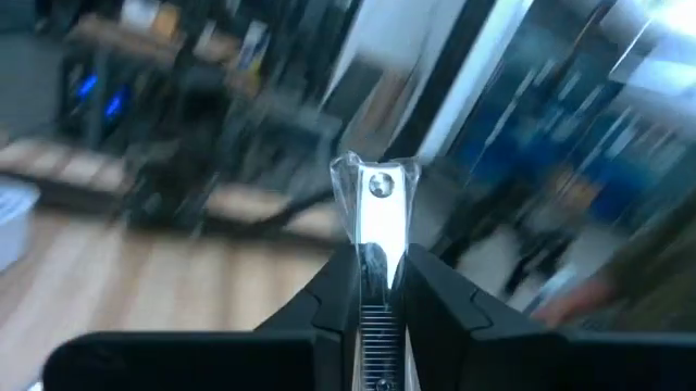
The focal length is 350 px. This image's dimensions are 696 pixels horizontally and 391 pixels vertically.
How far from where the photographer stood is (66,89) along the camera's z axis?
2002mm

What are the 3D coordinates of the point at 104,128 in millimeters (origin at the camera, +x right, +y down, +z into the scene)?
(-1261, -361, 1791)

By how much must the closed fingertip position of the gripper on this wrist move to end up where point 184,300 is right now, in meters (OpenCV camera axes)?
(-0.243, 0.123, 0.381)

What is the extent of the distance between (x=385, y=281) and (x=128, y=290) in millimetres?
496

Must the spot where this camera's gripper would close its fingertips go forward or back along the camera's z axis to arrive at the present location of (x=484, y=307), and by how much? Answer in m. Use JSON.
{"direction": "back", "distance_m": 0.043}

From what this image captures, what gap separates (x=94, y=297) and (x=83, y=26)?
61.93 inches

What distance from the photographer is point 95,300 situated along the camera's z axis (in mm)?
436

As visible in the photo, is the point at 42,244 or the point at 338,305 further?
the point at 42,244

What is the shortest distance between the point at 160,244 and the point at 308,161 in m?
1.711

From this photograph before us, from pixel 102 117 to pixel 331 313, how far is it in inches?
82.37

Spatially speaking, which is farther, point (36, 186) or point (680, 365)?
point (36, 186)

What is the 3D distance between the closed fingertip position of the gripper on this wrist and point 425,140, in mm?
542

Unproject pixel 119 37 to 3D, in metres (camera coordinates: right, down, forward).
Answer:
(-1.008, -0.704, 1.517)

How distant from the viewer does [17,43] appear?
9.443 feet

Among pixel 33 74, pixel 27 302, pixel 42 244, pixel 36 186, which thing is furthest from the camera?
pixel 33 74

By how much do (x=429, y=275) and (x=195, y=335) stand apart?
0.058 meters

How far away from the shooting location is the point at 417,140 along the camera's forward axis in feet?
2.038

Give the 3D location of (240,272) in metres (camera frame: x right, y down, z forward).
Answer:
(-0.181, 0.121, 0.582)

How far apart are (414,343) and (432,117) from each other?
564 mm

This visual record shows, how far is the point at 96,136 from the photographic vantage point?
170.5cm

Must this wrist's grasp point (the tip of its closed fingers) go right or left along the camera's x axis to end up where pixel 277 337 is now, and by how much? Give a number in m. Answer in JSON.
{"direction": "left", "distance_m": 0.017}

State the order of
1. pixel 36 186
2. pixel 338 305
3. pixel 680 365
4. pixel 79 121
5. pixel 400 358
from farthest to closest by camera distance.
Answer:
pixel 79 121
pixel 36 186
pixel 400 358
pixel 338 305
pixel 680 365

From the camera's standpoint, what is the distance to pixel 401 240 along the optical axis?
0.095 metres

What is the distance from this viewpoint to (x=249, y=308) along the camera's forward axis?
0.524 metres

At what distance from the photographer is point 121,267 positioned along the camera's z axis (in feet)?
1.620

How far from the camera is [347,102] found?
219.1 cm

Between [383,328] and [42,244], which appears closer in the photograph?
[383,328]
